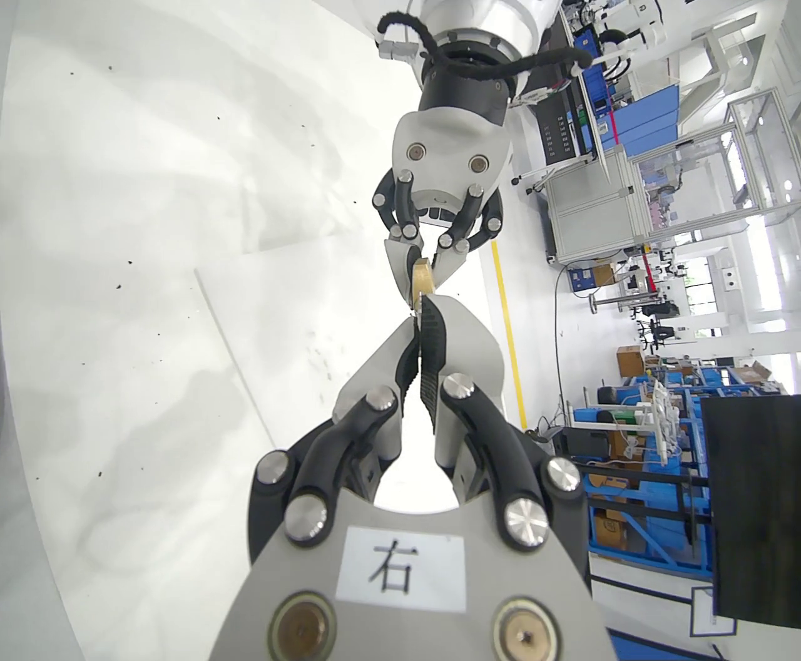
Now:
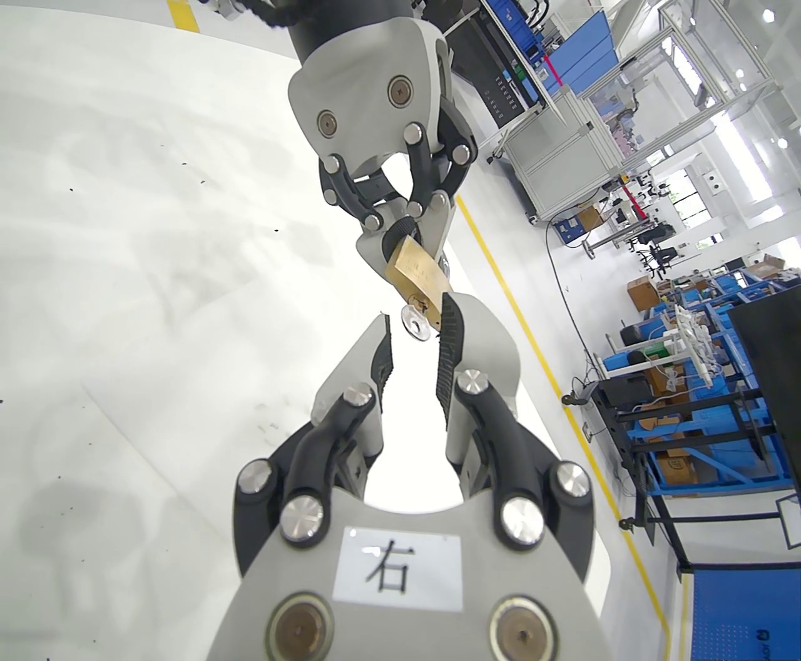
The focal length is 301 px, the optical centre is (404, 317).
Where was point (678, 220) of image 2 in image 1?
[685, 303]
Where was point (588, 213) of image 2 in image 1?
[603, 270]
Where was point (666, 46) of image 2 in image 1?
[724, 138]
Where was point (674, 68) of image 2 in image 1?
[725, 161]
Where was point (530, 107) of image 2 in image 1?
[582, 155]
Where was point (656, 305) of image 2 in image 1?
[639, 375]
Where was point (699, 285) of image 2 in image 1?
[685, 370]
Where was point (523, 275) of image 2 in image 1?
[526, 308]
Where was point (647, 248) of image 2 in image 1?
[648, 320]
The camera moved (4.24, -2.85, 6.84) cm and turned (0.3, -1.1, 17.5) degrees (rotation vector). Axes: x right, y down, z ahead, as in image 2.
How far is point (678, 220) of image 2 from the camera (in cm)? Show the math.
Same point in image 1: (685, 303)
Lens distortion: too large to triangulate
Depth by eye ≈ 514.2 cm
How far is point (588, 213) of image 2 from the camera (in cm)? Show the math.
Same point in image 1: (603, 270)
Lens distortion: small
Without the rotation = (603, 270) rotated by (-0.3, 1.1, -17.5) degrees = (588, 212)
Disparity in y = 212 - 213 = -1 px, too small to triangulate
Depth by eye ≈ 336.5 cm
